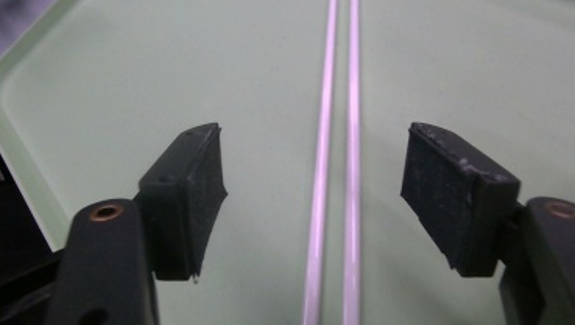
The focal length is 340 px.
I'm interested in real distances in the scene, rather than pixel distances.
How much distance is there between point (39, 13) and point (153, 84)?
189mm

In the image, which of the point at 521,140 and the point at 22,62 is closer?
the point at 521,140

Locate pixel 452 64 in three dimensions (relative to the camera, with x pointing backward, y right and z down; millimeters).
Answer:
(-157, 78, -46)

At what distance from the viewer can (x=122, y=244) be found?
6.4 centimetres

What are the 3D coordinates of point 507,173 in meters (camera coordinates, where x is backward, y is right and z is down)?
(-0.075, 0.050, 0.002)

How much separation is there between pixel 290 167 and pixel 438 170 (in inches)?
3.43

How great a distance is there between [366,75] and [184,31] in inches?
5.32

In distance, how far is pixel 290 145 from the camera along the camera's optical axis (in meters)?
0.172

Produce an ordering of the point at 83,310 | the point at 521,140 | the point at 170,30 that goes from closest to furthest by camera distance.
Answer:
the point at 83,310, the point at 521,140, the point at 170,30

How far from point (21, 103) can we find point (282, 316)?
0.269 meters

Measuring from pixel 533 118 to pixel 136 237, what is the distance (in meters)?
0.153

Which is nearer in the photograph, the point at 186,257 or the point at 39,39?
the point at 186,257

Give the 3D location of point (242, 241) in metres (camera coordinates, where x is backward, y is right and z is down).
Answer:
(-0.164, -0.022, 0.038)

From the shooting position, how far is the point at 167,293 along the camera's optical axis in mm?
169

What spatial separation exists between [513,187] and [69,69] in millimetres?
302

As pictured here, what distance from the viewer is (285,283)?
150mm

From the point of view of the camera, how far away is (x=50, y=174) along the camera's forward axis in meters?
0.230

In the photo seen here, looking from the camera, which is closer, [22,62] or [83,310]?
[83,310]

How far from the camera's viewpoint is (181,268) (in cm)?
8.0

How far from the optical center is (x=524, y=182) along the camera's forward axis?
13.0 cm

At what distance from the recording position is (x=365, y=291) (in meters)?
0.137

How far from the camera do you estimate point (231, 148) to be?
0.185 metres

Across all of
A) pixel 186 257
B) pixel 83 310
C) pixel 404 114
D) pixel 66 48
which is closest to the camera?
pixel 83 310
